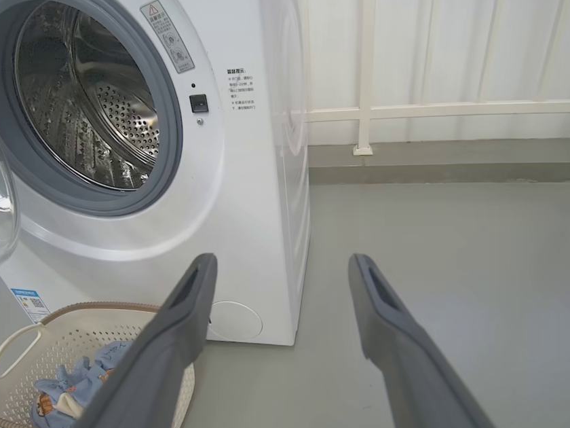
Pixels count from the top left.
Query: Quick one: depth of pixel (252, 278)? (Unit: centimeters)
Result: 51.0 centimeters.
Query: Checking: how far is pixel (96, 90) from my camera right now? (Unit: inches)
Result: 25.5 inches.
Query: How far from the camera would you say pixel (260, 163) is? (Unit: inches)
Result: 16.1 inches.
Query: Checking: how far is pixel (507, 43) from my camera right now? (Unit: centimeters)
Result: 95.4 centimeters.
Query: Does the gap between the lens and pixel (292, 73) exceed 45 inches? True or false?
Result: False.
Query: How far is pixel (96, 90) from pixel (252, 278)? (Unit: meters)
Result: 0.500 meters.
